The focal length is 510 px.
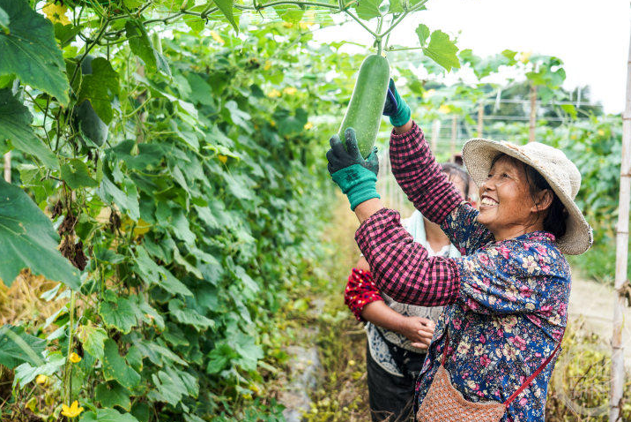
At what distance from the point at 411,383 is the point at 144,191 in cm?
140

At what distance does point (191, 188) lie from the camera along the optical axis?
2.21m

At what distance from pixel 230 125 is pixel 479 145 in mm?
1743

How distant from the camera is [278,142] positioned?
410 centimetres

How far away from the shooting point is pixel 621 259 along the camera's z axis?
237 cm

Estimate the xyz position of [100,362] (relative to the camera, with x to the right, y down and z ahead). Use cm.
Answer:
(-70, 49, 163)

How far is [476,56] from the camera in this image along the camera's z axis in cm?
323

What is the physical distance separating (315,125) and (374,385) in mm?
2872

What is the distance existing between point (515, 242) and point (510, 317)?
221mm

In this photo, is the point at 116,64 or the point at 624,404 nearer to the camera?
the point at 116,64

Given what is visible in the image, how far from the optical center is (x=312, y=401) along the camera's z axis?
345 cm

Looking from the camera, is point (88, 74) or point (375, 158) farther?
point (375, 158)

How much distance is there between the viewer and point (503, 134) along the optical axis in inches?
475

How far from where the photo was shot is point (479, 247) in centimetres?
184

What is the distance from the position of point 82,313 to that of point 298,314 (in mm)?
3095

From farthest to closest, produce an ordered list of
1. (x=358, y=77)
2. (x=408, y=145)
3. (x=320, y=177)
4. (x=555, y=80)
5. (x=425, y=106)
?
(x=320, y=177), (x=425, y=106), (x=555, y=80), (x=408, y=145), (x=358, y=77)

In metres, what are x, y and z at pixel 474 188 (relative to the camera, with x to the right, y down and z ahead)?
(0.81, -0.11, 2.58)

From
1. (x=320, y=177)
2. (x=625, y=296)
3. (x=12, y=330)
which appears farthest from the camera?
(x=320, y=177)

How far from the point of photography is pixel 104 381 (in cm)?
165

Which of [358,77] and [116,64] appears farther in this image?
[116,64]

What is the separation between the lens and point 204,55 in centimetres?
281

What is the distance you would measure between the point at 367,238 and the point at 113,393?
962 millimetres

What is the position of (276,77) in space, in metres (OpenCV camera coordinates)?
(-0.24, -0.81, 3.04)
